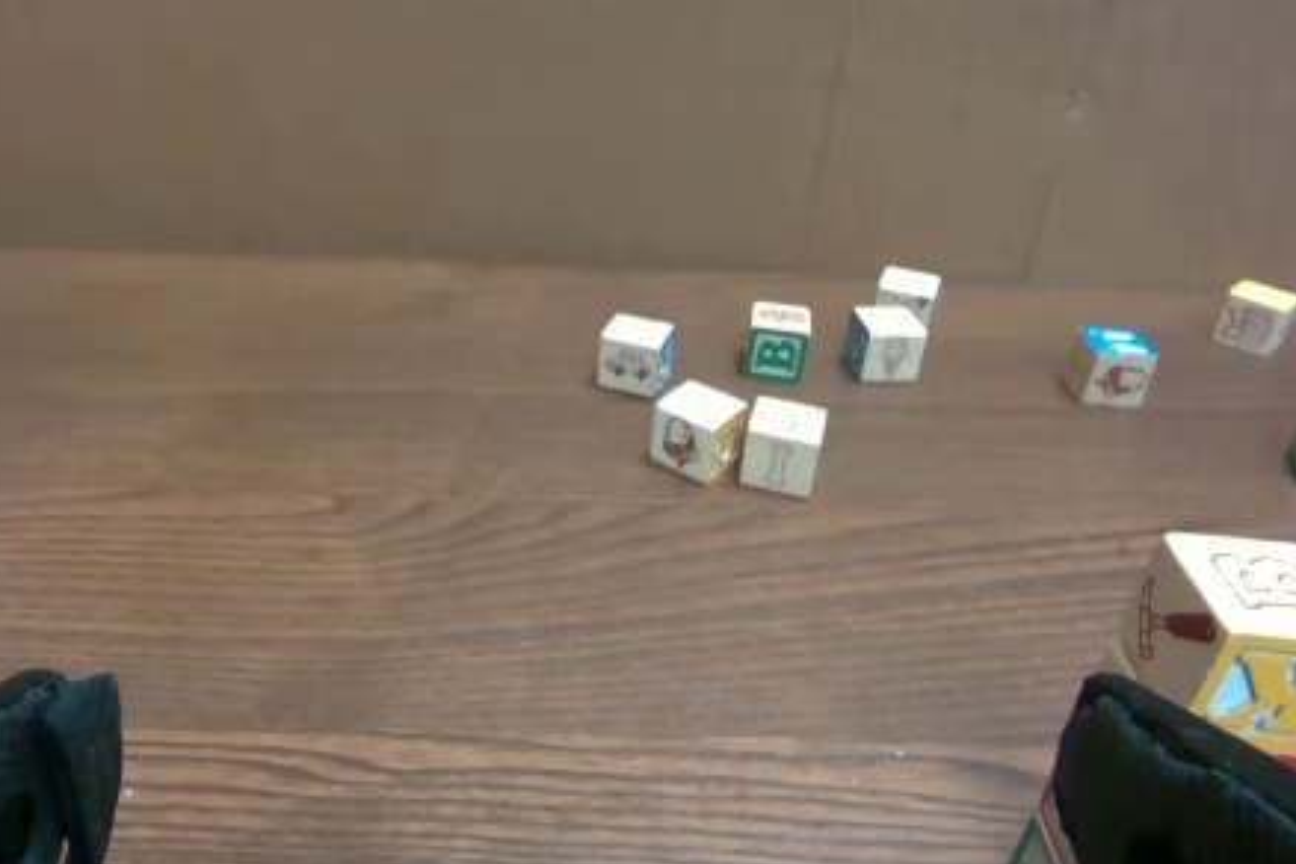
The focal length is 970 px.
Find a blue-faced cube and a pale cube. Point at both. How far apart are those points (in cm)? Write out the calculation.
Blue-faced cube: pixel (1114, 356), depth: about 47.0 cm
Pale cube: pixel (785, 424), depth: about 40.5 cm
Difference across the image: about 18.2 cm
Depth difference = 47.0 - 40.5 = 6.5 cm
Total distance = sqrt(difference across the image^2 + depth difference^2) = sqrt(18.2^2 + 6.5^2) = 19.3 cm
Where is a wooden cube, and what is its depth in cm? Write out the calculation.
Position in the image: (699, 424)
Opposite edges: (655, 414), (740, 448)
Size in pixels = sqrt((740 - 655)^2 + (448 - 414)^2) = 92 px
Actual size: about 3.9 cm
Distance from the camera = focal length * actual size / size in pixels = 970 * 3.9 / 92 = 41.1 cm
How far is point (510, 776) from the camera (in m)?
0.285
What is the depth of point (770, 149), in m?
0.580
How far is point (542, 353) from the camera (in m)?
0.515
